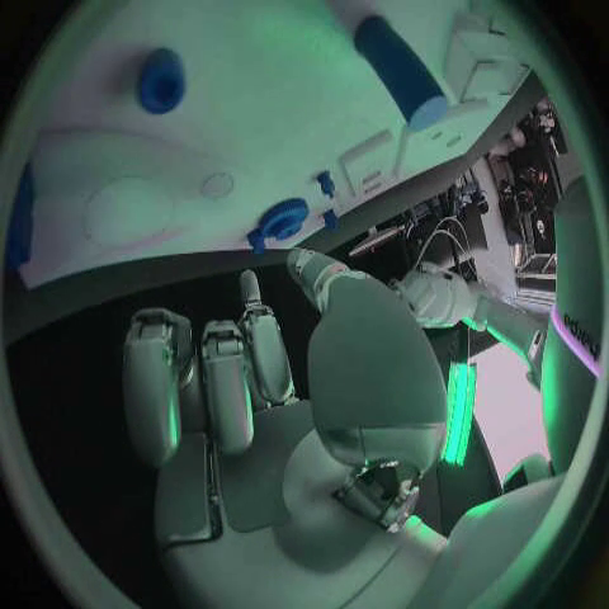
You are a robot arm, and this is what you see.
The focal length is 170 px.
what depth is point (442, 203) at
=> 52.4 cm
Give me the range from the camera to point (272, 207).
=> 16.7 cm
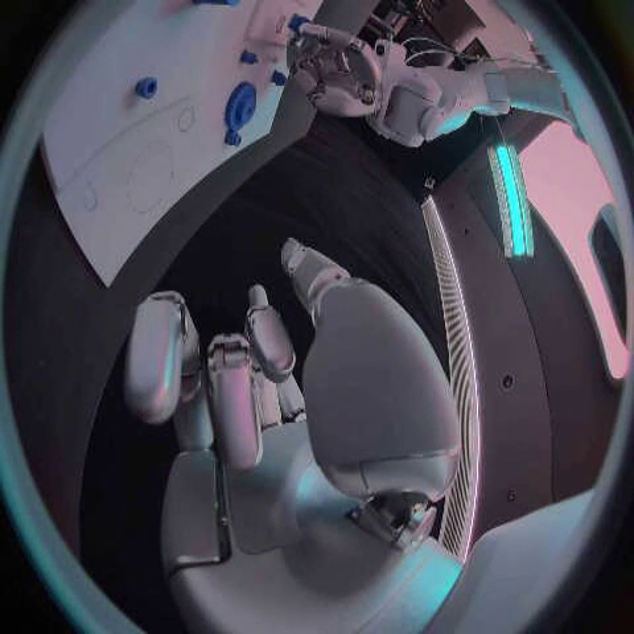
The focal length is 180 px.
what depth is point (185, 178) at
=> 17.1 cm
Give me the range from the camera to point (172, 219).
=> 19.4 cm
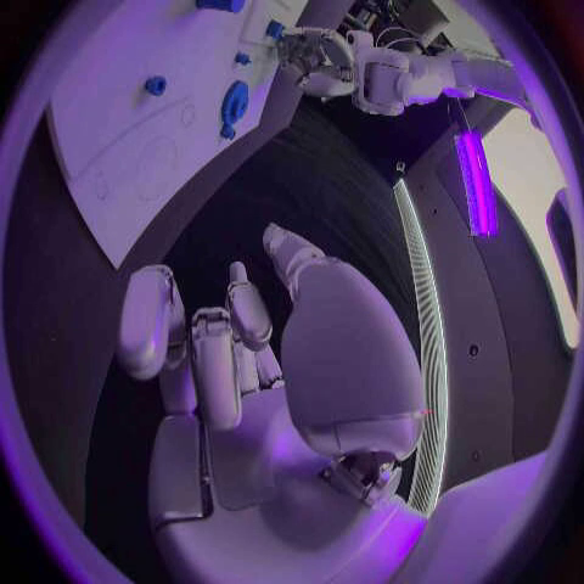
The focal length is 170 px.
what depth is point (155, 257) at
=> 21.5 cm
Give me the range from the camera to point (213, 133).
=> 19.3 cm
